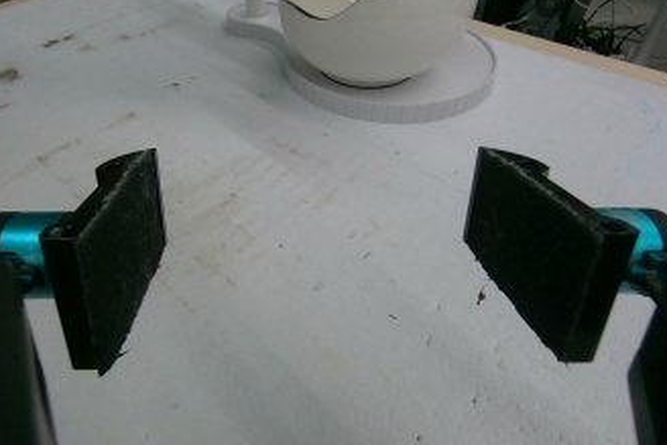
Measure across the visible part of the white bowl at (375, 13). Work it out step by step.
Actual size ≈ 11.8 cm
Edge pixels: (283, 22), (466, 22)
Apparent size = 466 - 283 = 183 px
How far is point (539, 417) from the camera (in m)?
0.165
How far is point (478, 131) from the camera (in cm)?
29.8
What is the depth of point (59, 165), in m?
0.289
